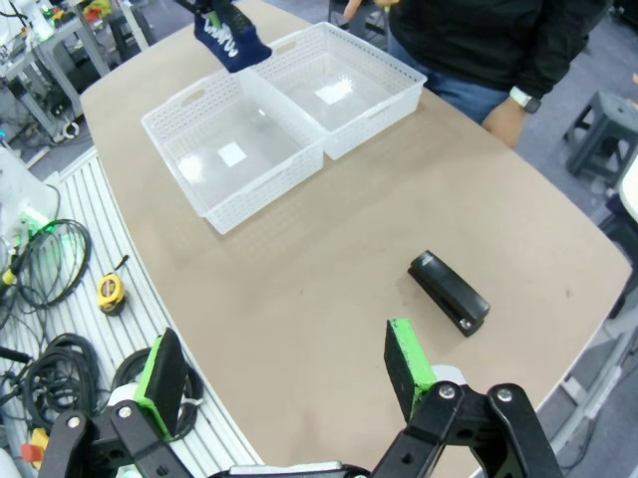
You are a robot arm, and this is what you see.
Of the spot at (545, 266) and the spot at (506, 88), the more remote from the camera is the spot at (506, 88).
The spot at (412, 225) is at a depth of 501 mm.
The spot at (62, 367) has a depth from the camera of 581 mm.
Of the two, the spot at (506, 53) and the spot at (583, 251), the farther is the spot at (506, 53).
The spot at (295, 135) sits 580 mm from the camera.
